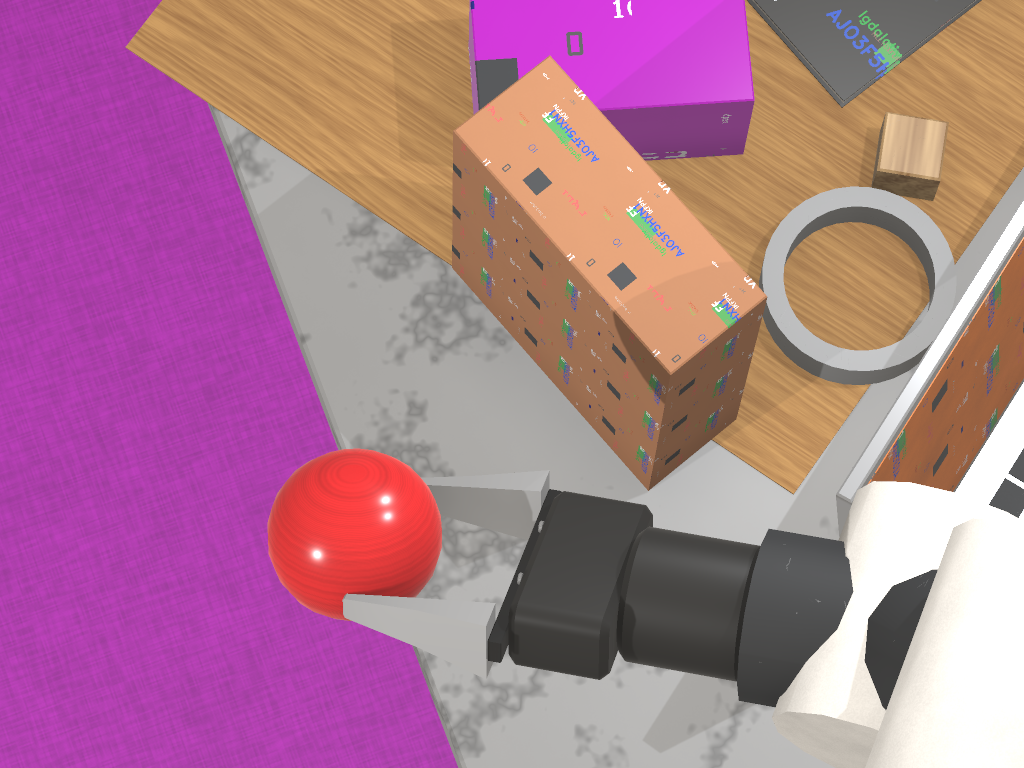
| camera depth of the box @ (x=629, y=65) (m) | 1.93 |
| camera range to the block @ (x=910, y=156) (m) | 1.97 |
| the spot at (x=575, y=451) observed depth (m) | 1.96 |
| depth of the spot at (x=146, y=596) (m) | 2.59 |
